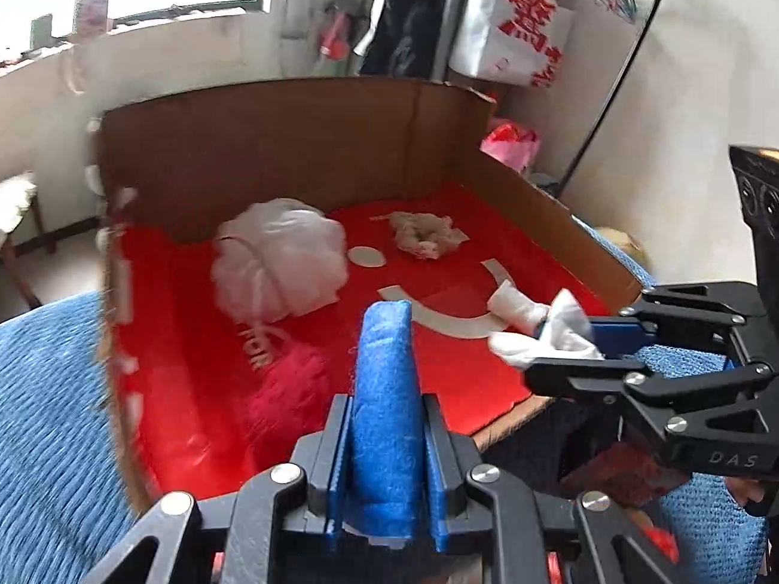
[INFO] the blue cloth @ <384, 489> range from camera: 9 cm
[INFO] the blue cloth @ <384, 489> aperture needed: 2 cm
